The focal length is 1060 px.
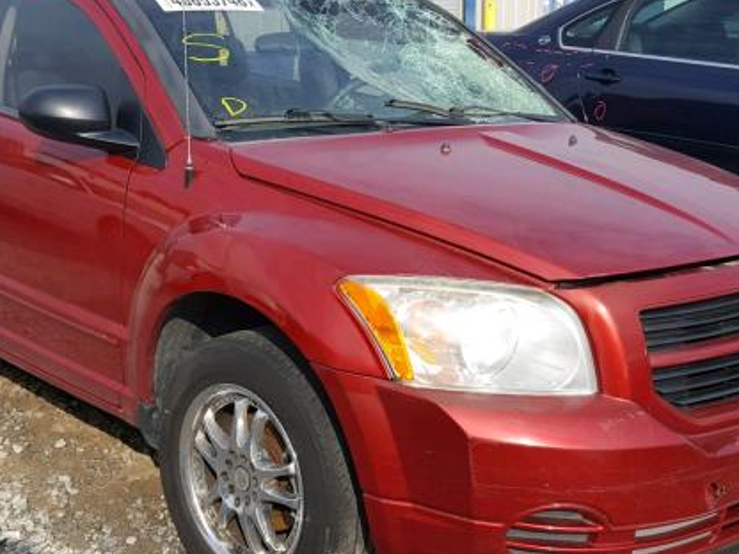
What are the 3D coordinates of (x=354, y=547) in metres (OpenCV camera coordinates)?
(-0.04, 0.65, 2.54)

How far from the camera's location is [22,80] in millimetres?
3609

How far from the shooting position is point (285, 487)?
2.73m

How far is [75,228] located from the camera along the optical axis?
3.26 metres

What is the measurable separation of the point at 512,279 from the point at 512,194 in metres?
0.43

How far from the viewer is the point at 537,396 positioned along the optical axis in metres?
2.31

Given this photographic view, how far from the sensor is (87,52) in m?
3.37

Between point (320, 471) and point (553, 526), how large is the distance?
0.55 metres

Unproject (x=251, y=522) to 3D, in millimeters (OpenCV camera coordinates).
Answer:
(-312, 650, 2814)

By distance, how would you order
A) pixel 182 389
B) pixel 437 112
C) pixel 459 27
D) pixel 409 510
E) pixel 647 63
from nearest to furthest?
pixel 409 510 < pixel 182 389 < pixel 437 112 < pixel 459 27 < pixel 647 63

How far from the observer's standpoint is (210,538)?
292 cm

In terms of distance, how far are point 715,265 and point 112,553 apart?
1.90 metres

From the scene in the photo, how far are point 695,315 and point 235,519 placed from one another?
134 cm

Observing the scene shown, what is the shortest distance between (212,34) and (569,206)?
1.29m

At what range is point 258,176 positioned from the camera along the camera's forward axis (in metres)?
2.81

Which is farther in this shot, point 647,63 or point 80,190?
point 647,63

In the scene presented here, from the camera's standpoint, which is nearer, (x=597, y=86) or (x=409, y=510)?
(x=409, y=510)

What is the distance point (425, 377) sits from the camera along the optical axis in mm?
2323

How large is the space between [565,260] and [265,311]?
0.72 metres

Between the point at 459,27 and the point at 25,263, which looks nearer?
the point at 25,263

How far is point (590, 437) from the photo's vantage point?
227cm

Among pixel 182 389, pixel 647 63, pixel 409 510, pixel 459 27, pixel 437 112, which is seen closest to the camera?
pixel 409 510

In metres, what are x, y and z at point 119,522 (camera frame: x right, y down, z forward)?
(-0.78, 0.77, 3.33)
